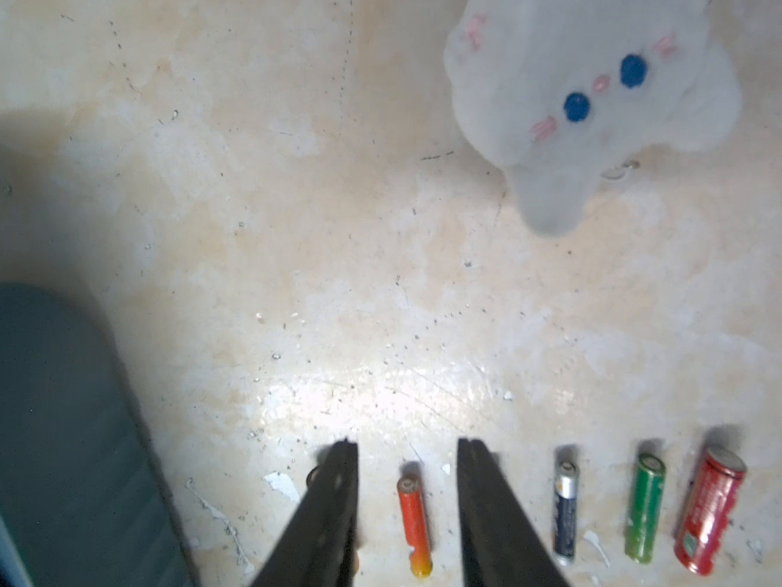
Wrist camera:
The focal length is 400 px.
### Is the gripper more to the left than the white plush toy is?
yes

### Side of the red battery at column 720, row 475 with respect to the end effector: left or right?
right

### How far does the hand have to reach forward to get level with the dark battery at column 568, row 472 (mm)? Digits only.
44

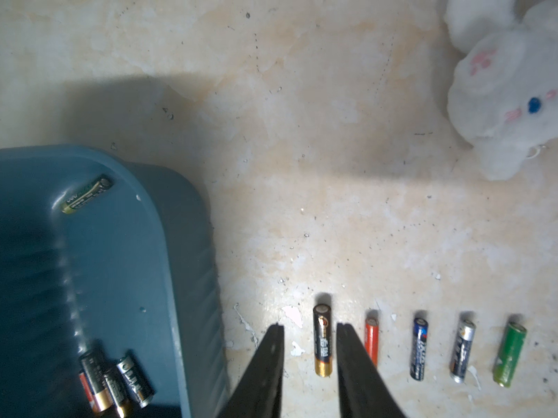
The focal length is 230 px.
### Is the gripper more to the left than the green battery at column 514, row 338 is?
yes

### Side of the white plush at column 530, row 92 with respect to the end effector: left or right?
right

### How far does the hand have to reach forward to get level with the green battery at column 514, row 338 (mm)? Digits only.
47

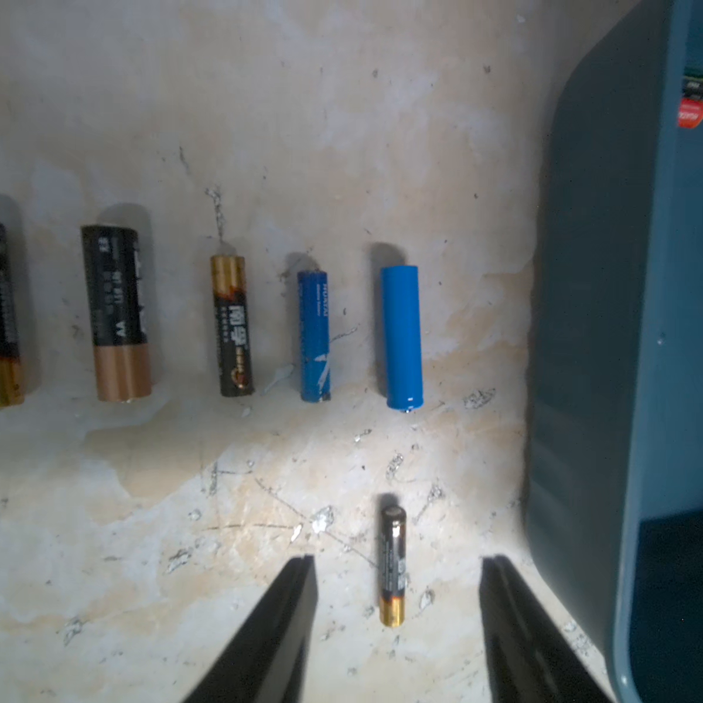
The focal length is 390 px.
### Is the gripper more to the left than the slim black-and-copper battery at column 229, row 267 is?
no

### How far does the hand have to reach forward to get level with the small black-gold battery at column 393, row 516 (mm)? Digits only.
46

